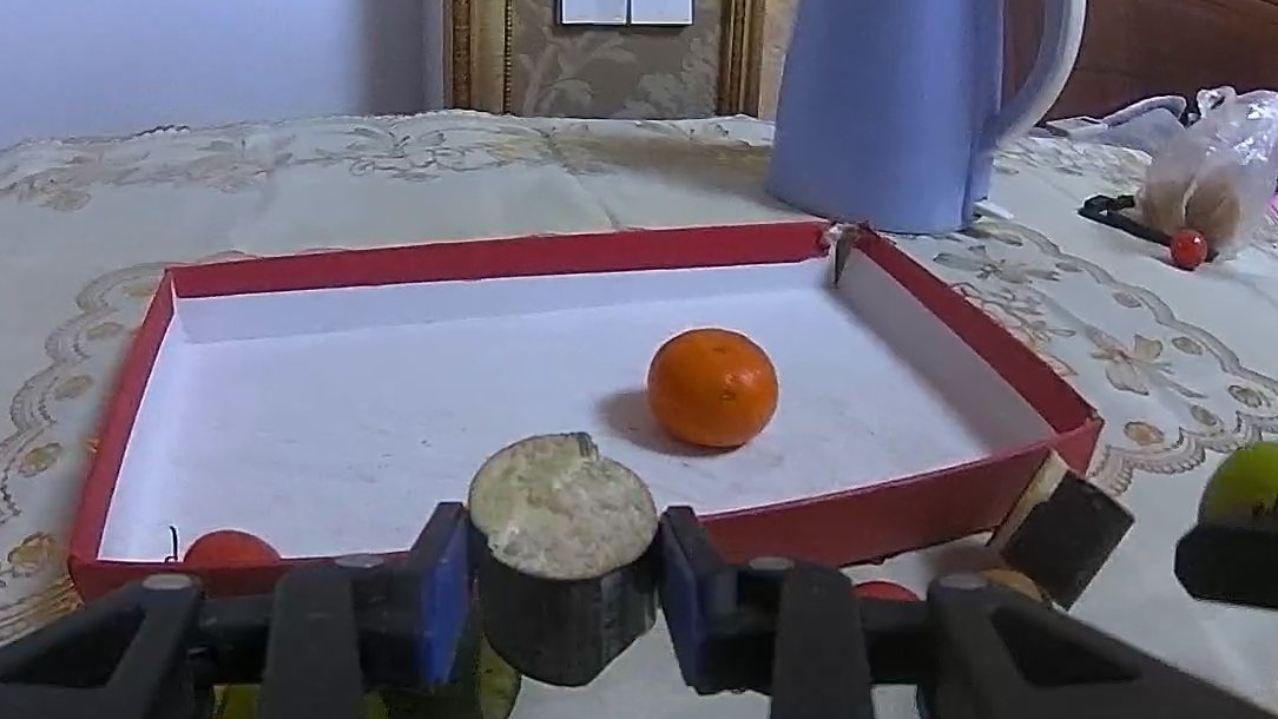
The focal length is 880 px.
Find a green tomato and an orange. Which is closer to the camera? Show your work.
Green tomato: pixel (1272, 481), depth ≈ 14.7 cm
Orange: pixel (709, 380), depth ≈ 28.9 cm
Depths: 14.7 < 28.9
Closer: green tomato
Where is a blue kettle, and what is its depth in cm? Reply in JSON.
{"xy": [891, 114], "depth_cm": 49.9}
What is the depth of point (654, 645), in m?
0.217
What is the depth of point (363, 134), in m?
0.675
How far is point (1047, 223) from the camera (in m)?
0.559
